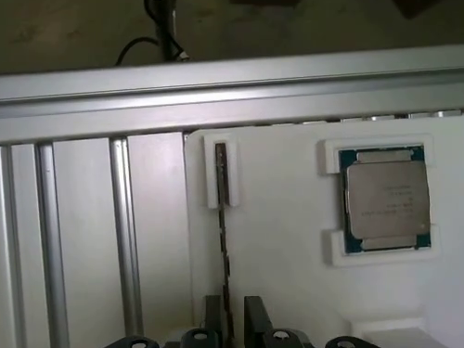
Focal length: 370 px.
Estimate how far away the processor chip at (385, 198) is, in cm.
18.9
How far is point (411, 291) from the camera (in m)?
0.195
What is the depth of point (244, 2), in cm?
108.6
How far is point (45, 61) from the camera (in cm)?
103.5
